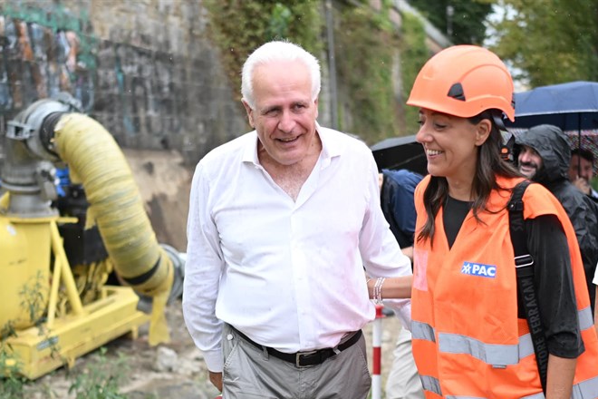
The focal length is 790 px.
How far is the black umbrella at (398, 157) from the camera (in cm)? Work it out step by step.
Endpoints: (373, 155), (425, 155)
Actual size ≈ 32.7 cm
Apparent size = 425 - 373 = 52 px
Distance from the camera = focal length * actual size / apparent size = 790 * 32.7 / 52 = 496.8 cm
